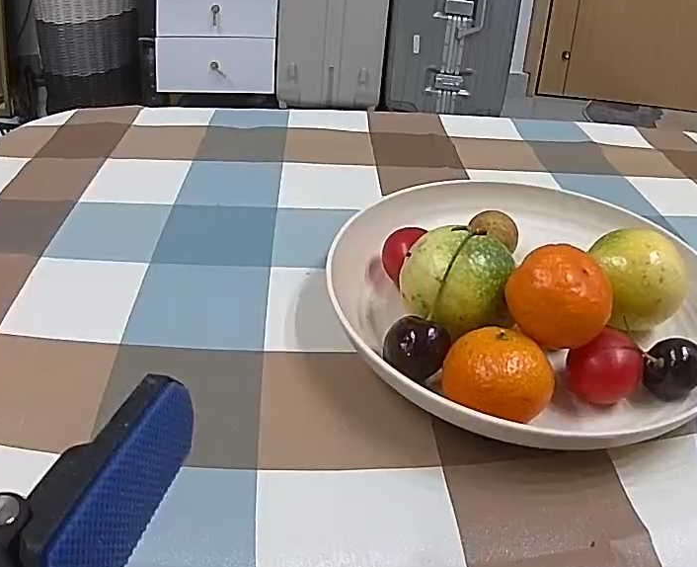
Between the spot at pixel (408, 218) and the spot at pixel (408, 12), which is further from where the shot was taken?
the spot at pixel (408, 12)
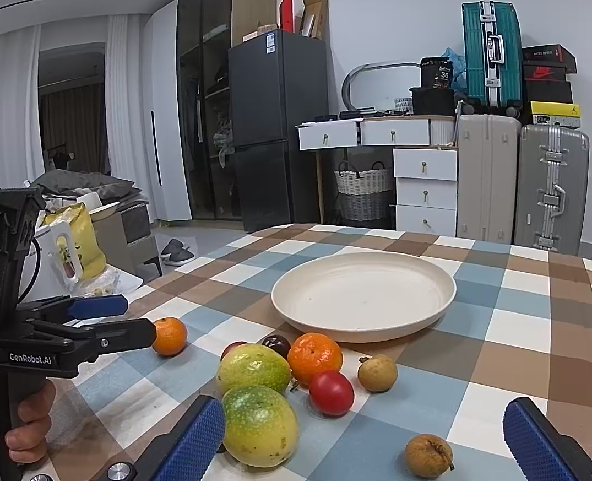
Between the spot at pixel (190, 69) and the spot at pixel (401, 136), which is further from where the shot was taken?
the spot at pixel (190, 69)
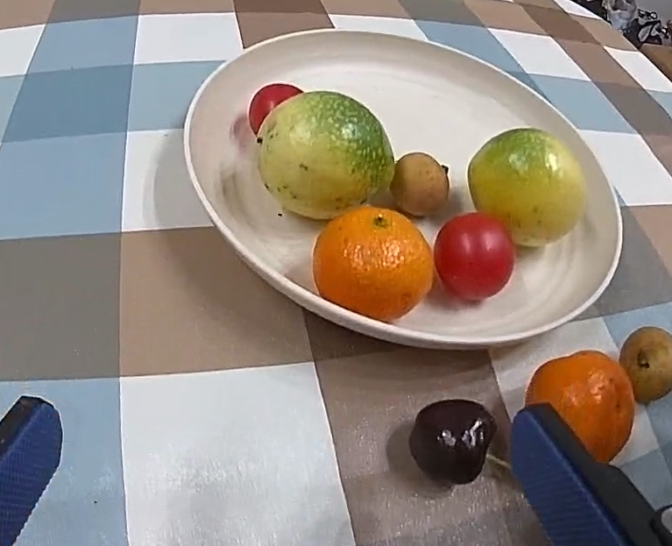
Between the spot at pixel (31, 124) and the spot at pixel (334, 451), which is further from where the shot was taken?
the spot at pixel (31, 124)
